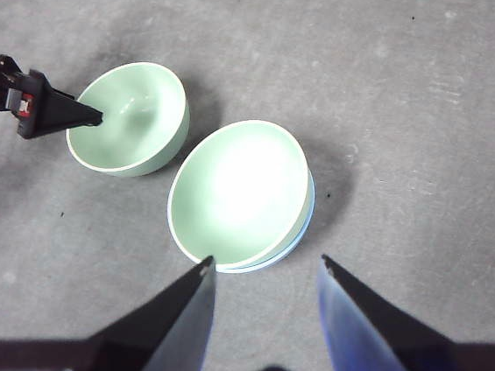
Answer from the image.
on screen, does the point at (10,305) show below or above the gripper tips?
In the frame, the point at (10,305) is below the gripper tips.
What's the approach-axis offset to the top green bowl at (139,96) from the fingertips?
Roughly 14.4 in ahead of the tips.
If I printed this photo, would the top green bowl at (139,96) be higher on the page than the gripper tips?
Yes.
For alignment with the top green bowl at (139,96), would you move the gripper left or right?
My answer: left.
